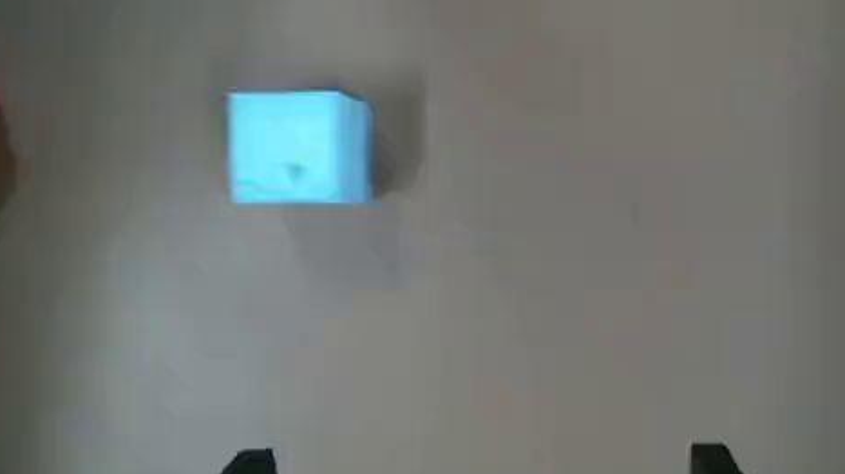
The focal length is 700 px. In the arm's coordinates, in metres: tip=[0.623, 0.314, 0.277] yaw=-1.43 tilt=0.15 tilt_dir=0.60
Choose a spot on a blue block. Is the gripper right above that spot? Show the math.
Blue block: pixel (299, 143)
Spot straight below the gripper: (546, 302)
Offset right in the image ≈ -0.129 m
Offset up in the image ≈ 0.092 m
Image right, in the arm's axes = (cos(yaw), sin(yaw)) = (cos(-1.43), sin(-1.43)) = (0.140, -0.990)
Image up, in the arm's axes = (-sin(yaw), cos(yaw)) = (0.990, 0.140)
Move = offset right · image right + offset up · image up = -0.129 · (0.140, -0.990) + 0.092 · (0.990, 0.140) = (0.073, 0.141) m
Goal = tip + move = (0.623, 0.314) + (0.073, 0.141) = (0.696, 0.455) m
Distance to move = √(0.073² + 0.141²) = 0.159 m
Lined up (within 0.02 m)? 0.159 ≥ 0.02, so no
